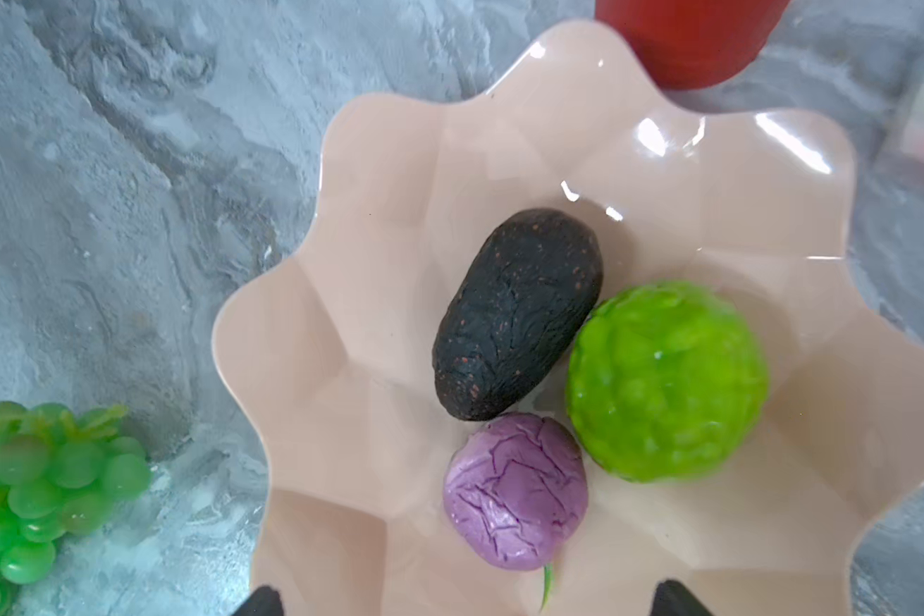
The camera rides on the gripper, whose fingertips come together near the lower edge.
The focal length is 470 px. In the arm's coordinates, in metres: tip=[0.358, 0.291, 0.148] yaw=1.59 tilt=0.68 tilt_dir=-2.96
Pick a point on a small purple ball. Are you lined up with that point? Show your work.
Small purple ball: pixel (517, 497)
Where the gripper would land if lowered vertically: (485, 538)
Offset right in the picture ≈ 0.012 m
Offset up in the picture ≈ 0.013 m
Picture right, in the arm's axes = (cos(yaw), sin(yaw)) = (cos(1.59), sin(1.59)) = (-0.019, 1.000)
Picture up, in the arm's axes = (-sin(yaw), cos(yaw)) = (-1.000, -0.019)
Move = offset right · picture right + offset up · picture up = 0.012 · (-0.019, 1.000) + 0.013 · (-1.000, -0.019) = (-0.013, 0.012) m
Target = tip + move = (0.358, 0.291) + (-0.013, 0.012) = (0.345, 0.303) m
Distance to move = √((-0.013)² + 0.012²) = 0.018 m
Lined up (within 0.02 m)? 0.018 < 0.02, so yes
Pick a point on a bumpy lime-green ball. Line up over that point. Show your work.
Bumpy lime-green ball: pixel (667, 376)
Where the gripper would land if lowered vertically: (485, 538)
Offset right in the picture ≈ 0.060 m
Offset up in the picture ≈ 0.049 m
Picture right, in the arm's axes = (cos(yaw), sin(yaw)) = (cos(1.59), sin(1.59)) = (-0.019, 1.000)
Picture up, in the arm's axes = (-sin(yaw), cos(yaw)) = (-1.000, -0.019)
Move = offset right · picture right + offset up · picture up = 0.060 · (-0.019, 1.000) + 0.049 · (-1.000, -0.019) = (-0.050, 0.059) m
Target = tip + move = (0.358, 0.291) + (-0.050, 0.059) = (0.308, 0.350) m
Distance to move = √((-0.050)² + 0.059²) = 0.077 m
Already lined up (within 0.02 m)? 0.077 ≥ 0.02, so no
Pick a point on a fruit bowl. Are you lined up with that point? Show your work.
Fruit bowl: pixel (710, 200)
Where the gripper would land if lowered vertically: (485, 538)
Offset right in the picture ≈ 0.094 m
Offset up in the picture ≈ 0.122 m
Picture right, in the arm's axes = (cos(yaw), sin(yaw)) = (cos(1.59), sin(1.59)) = (-0.019, 1.000)
Picture up, in the arm's axes = (-sin(yaw), cos(yaw)) = (-1.000, -0.019)
Move = offset right · picture right + offset up · picture up = 0.094 · (-0.019, 1.000) + 0.122 · (-1.000, -0.019) = (-0.124, 0.092) m
Target = tip + move = (0.358, 0.291) + (-0.124, 0.092) = (0.234, 0.383) m
Distance to move = √((-0.124)² + 0.092²) = 0.154 m
Lined up (within 0.02 m)? 0.154 ≥ 0.02, so no
